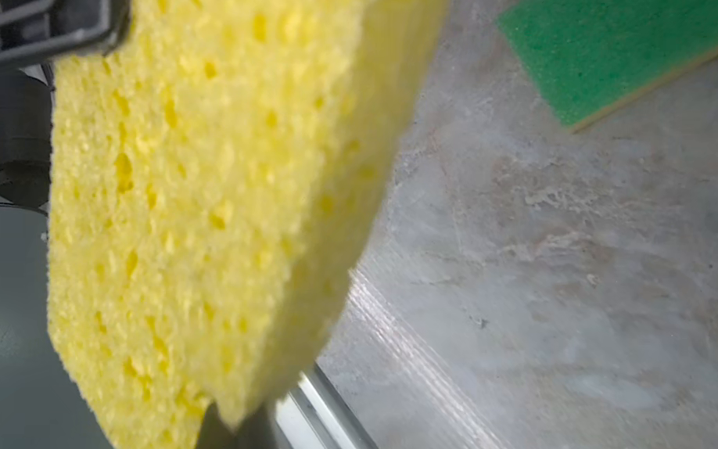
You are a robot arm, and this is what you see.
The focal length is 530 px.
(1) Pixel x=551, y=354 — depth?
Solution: Close to 31.9 centimeters.
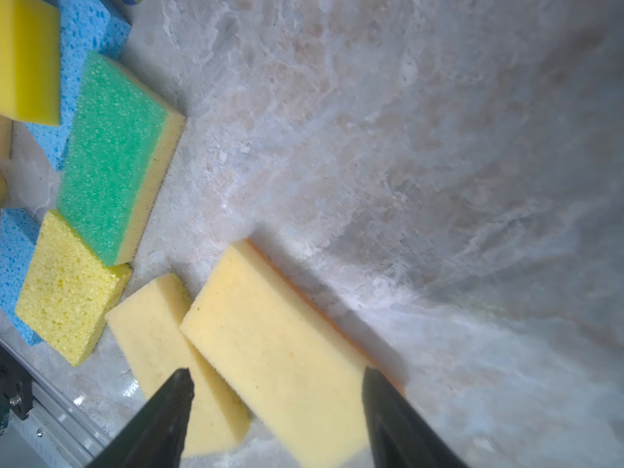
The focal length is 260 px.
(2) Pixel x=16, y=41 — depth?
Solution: Close to 13.6 centimeters.
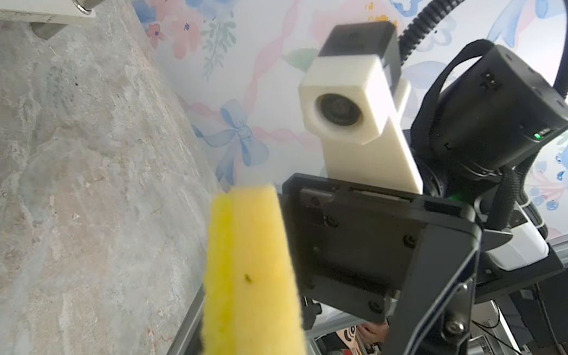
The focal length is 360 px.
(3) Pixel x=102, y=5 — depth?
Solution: Close to 54.3 centimeters.
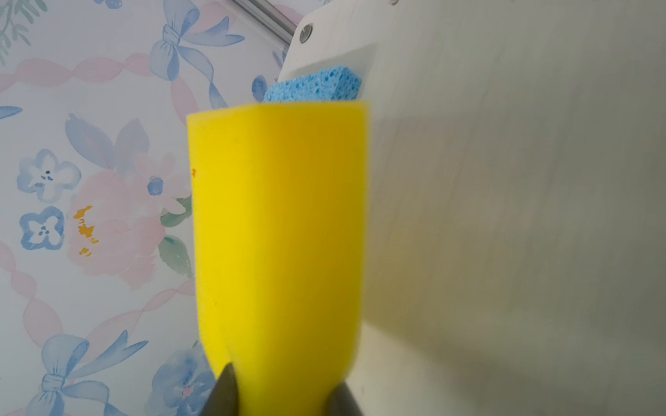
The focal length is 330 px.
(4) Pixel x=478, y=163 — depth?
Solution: Close to 11.7 centimeters.
